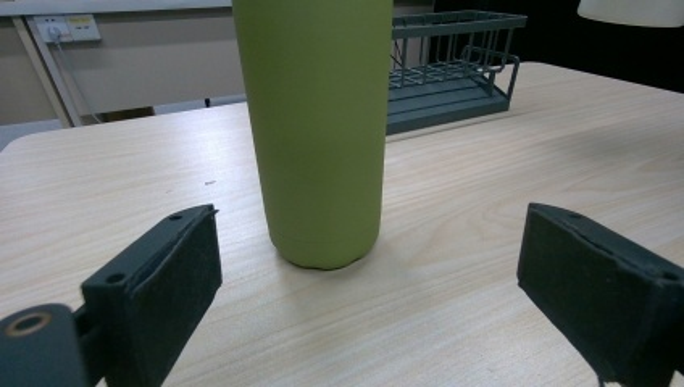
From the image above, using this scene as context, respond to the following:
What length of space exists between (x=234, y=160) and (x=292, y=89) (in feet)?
0.643

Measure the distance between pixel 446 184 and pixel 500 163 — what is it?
0.068m

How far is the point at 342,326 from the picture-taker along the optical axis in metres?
0.172

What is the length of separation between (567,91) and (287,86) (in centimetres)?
50.7

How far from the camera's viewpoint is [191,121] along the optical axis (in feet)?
1.368

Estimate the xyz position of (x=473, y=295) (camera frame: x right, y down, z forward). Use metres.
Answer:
(0.071, 0.055, 0.187)

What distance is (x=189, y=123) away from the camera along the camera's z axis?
41.0 cm

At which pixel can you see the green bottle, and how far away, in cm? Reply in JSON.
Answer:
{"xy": [318, 131], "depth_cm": 15.8}

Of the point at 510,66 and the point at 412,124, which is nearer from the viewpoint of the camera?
the point at 412,124

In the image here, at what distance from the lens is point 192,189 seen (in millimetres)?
283

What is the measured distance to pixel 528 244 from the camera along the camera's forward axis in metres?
0.092

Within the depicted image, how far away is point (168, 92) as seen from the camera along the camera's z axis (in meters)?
1.443

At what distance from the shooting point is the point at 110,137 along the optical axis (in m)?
0.377

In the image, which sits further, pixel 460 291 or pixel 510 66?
pixel 510 66

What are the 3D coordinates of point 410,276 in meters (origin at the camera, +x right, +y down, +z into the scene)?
(0.039, 0.047, 0.200)

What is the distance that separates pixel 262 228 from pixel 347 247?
7.3cm

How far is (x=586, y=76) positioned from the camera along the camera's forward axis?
1.886 feet

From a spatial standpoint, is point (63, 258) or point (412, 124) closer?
point (63, 258)
